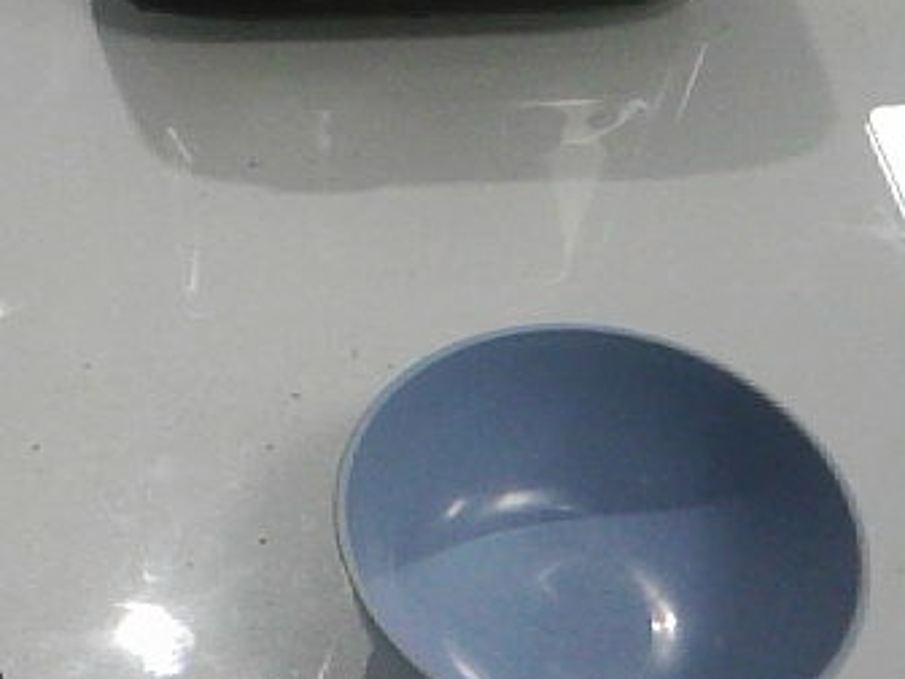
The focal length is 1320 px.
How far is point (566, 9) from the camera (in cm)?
54.6
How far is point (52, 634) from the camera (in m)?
0.383
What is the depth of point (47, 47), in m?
0.546
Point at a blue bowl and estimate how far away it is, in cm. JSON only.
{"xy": [601, 540], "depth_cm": 39.6}
